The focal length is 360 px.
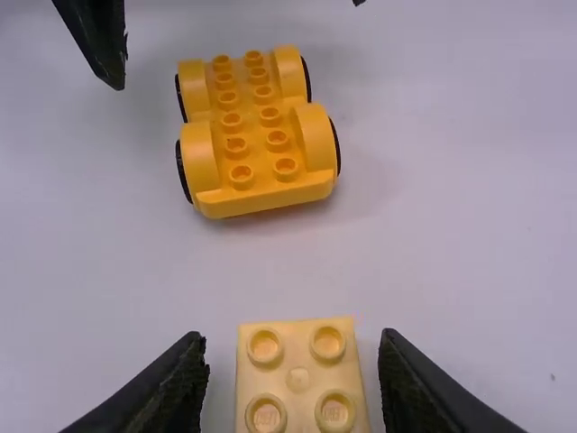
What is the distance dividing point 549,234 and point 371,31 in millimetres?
174

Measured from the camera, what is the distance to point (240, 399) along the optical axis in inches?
3.32

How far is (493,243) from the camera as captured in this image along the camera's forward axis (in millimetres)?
134

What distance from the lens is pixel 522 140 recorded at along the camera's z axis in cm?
16.7

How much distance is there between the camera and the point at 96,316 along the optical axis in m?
0.122

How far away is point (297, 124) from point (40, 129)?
14.8 centimetres

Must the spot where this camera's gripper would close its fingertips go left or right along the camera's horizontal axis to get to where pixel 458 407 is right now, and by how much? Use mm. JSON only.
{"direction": "right", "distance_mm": 27}

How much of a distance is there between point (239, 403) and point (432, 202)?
10.8 centimetres

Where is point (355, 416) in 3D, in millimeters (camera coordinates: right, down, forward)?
(15, 45, 80)

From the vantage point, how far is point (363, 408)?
3.23 inches

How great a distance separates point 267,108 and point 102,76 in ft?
0.208

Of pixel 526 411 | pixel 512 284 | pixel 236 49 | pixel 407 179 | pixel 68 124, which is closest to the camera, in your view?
pixel 526 411

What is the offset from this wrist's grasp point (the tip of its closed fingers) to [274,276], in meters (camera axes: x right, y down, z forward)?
(-0.006, -0.015, 0.034)

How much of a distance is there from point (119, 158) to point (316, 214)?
10.2cm

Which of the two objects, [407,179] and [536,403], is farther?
[407,179]

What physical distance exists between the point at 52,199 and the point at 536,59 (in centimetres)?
27.3

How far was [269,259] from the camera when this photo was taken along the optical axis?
13.4 cm

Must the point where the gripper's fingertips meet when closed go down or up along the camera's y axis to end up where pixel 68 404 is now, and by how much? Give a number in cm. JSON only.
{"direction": "down", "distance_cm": 2.1}

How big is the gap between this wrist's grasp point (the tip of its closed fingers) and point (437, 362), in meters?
0.048

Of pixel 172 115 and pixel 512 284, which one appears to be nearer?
pixel 512 284

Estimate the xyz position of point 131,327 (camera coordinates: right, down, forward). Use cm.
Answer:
(-5.4, 3.6, 11.9)

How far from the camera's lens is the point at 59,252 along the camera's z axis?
139 mm

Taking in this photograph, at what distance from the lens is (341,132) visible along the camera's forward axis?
0.176 m

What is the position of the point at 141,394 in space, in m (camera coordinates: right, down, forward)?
(-0.026, 0.031, 0.062)

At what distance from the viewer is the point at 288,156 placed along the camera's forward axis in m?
0.136

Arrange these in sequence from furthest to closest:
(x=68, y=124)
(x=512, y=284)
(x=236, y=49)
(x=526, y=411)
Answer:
(x=236, y=49), (x=68, y=124), (x=512, y=284), (x=526, y=411)

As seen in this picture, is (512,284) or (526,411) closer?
(526,411)
